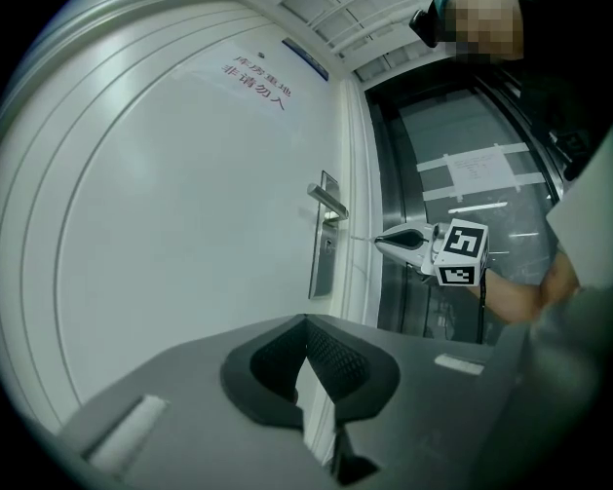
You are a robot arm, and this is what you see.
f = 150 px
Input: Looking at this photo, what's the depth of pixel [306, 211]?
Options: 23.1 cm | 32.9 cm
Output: 32.9 cm
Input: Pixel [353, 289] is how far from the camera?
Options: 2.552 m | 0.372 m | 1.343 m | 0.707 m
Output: 0.372 m
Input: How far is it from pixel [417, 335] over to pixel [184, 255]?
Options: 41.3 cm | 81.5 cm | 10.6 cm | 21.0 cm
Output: 81.5 cm
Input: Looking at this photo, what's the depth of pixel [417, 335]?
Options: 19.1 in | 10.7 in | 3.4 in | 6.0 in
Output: 19.1 in
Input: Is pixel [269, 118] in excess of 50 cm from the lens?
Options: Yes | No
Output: No
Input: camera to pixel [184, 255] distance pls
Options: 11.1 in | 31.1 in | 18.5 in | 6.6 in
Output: 6.6 in
